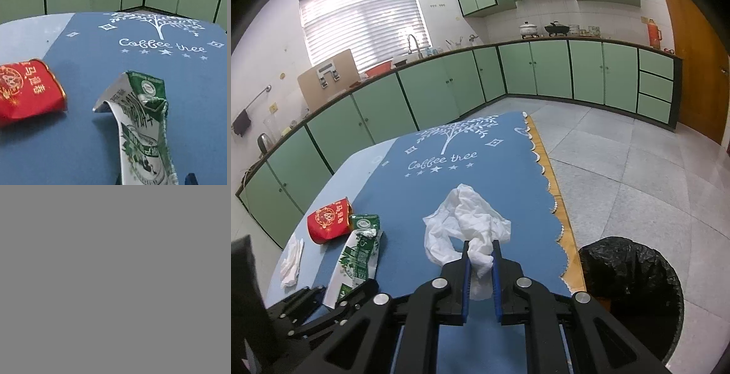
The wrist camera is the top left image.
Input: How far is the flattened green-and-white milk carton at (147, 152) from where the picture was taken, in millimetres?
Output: Around 110 millimetres.
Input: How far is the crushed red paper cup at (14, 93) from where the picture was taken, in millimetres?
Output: Around 161 millimetres.
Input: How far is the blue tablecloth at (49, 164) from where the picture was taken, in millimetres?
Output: Around 134 millimetres.
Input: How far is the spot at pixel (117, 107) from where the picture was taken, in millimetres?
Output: Around 134 millimetres.
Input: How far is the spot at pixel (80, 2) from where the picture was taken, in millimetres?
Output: Around 1742 millimetres.
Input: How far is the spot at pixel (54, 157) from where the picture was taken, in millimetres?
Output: Around 140 millimetres.
